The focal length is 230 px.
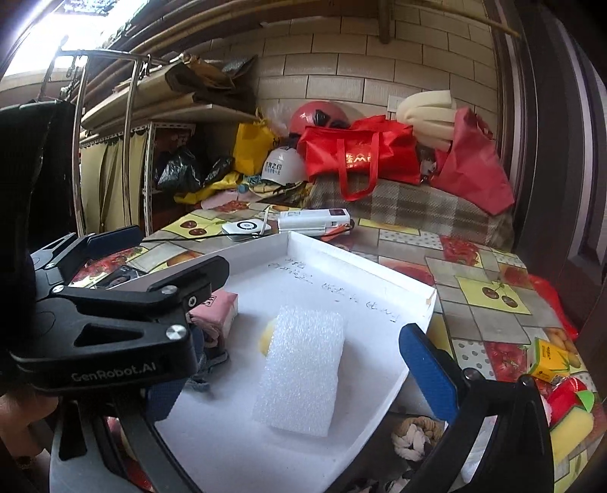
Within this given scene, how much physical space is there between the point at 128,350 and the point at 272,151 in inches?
38.16

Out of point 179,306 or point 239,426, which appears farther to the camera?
point 239,426

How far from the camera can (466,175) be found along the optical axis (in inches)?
21.91

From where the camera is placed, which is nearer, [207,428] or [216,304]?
[207,428]

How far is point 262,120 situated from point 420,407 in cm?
106.3

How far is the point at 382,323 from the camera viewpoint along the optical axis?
0.252m

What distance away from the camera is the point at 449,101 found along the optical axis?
1.722 ft

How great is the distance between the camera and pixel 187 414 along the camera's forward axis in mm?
128

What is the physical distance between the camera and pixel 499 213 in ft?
1.694

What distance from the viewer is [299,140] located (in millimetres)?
746

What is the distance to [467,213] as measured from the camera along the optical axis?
1.912ft

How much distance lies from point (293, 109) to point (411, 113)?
1.646 feet

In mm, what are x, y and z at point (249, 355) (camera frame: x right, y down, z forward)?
(-46, 89, 193)

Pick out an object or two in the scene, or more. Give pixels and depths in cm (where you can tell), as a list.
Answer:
- red-and-yellow sponge (568,409)
- knotted cream rope (412,434)
- white foam block (303,371): 14.1 cm

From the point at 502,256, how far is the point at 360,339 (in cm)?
51.2

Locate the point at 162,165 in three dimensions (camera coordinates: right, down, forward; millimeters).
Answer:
(-643, -423, 887)

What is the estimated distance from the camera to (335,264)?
33.6cm

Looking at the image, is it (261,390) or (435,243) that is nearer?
(261,390)
